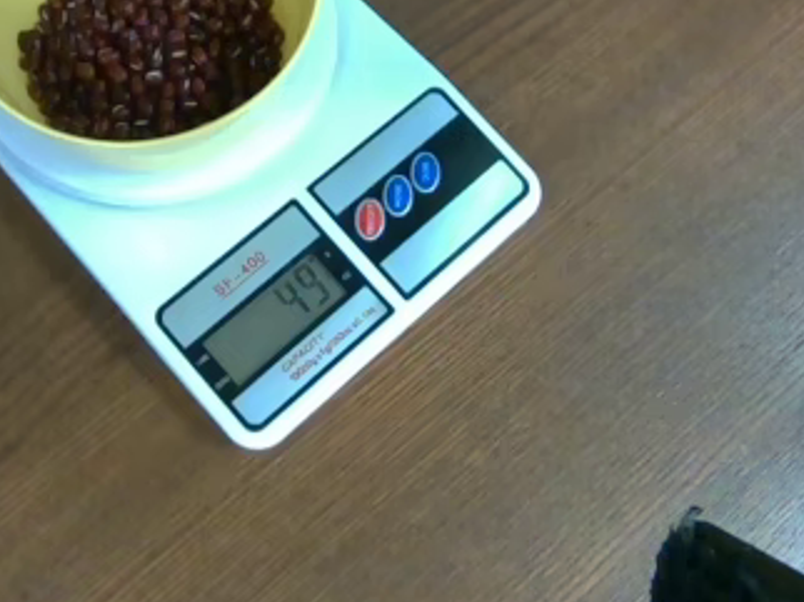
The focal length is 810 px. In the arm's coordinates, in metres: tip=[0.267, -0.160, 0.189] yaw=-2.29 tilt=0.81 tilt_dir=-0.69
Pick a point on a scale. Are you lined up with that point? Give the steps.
Scale: pixel (270, 278)
Where the gripper would land, going straight down: (299, 564)
Error right in the picture ≈ -0.010 m
Error up in the picture ≈ 0.098 m
Picture right, in the arm's axes = (cos(yaw), sin(yaw)) = (cos(-2.29), sin(-2.29)) = (-0.659, -0.752)
Picture up, in the arm's axes = (-sin(yaw), cos(yaw)) = (0.752, -0.659)
Move = error right * picture right + error up * picture up = -0.010 * (-0.659, -0.752) + 0.098 * (0.752, -0.659) = (0.080, -0.057) m
Goal = tip + move = (0.267, -0.160) + (0.080, -0.057) = (0.347, -0.217) m
Length of the move = sqrt(0.080^2 + (-0.057)^2) = 0.098 m
Lined up (within 0.02 m)? 0.098 >= 0.02, so no
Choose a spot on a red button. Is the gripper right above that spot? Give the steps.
Red button: pixel (370, 211)
Where the gripper would land, going straight down: (299, 564)
Error right in the picture ≈ 0.027 m
Error up in the picture ≈ 0.124 m
Picture right, in the arm's axes = (cos(yaw), sin(yaw)) = (cos(-2.29), sin(-2.29)) = (-0.659, -0.752)
Picture up, in the arm's axes = (-sin(yaw), cos(yaw)) = (0.752, -0.659)
Move = error right * picture right + error up * picture up = 0.027 * (-0.659, -0.752) + 0.124 * (0.752, -0.659) = (0.075, -0.102) m
Goal = tip + move = (0.267, -0.160) + (0.075, -0.102) = (0.342, -0.262) m
Length of the move = sqrt(0.075^2 + (-0.102)^2) = 0.127 m
Lined up (within 0.02 m)? 0.127 >= 0.02, so no
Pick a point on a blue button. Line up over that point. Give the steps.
Blue button: pixel (425, 166)
Where the gripper would land, going straight down: (299, 564)
Error right in the picture ≈ 0.048 m
Error up in the picture ≈ 0.143 m
Picture right, in the arm's axes = (cos(yaw), sin(yaw)) = (cos(-2.29), sin(-2.29)) = (-0.659, -0.752)
Picture up, in the arm's axes = (-sin(yaw), cos(yaw)) = (0.752, -0.659)
Move = error right * picture right + error up * picture up = 0.048 * (-0.659, -0.752) + 0.143 * (0.752, -0.659) = (0.076, -0.130) m
Goal = tip + move = (0.267, -0.160) + (0.076, -0.130) = (0.343, -0.290) m
Length of the move = sqrt(0.076^2 + (-0.130)^2) = 0.151 m
Lined up to begin with (within 0.02 m)? 0.151 >= 0.02, so no
